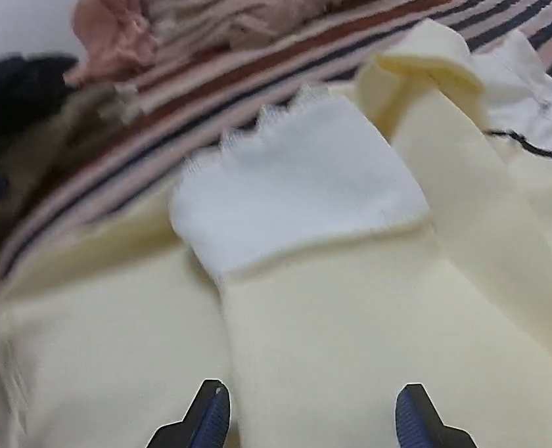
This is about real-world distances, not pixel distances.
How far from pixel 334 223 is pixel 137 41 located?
0.700m

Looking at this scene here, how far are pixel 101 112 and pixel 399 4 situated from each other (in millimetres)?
675

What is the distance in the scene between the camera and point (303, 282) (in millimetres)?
157

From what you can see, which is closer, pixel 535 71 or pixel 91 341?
pixel 91 341

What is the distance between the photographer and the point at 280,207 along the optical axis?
0.186m

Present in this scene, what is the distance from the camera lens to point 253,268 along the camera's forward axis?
0.164 meters

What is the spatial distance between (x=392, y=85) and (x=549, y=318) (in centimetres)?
14.0

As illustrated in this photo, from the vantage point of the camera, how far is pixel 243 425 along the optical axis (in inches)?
4.51

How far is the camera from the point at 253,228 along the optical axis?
0.590ft

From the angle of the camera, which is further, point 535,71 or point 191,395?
point 535,71

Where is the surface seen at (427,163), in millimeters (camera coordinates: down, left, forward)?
(-31, -73, 187)

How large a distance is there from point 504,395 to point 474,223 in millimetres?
79

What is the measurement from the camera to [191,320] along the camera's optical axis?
170 mm

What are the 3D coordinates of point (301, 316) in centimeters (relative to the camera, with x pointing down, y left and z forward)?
(3.4, -0.9, 14.5)

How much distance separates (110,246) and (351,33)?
0.530m

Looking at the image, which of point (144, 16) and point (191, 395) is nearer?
point (191, 395)

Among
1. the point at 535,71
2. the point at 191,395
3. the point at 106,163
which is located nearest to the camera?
the point at 191,395

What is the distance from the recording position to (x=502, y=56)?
0.315m

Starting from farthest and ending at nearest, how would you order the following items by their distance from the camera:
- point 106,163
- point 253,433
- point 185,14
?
point 185,14
point 106,163
point 253,433

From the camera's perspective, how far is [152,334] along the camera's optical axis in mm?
169

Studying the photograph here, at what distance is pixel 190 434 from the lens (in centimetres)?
8.6

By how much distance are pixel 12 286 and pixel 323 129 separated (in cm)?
23.0

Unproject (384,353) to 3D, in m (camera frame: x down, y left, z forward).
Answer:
(0.044, -0.037, 0.131)
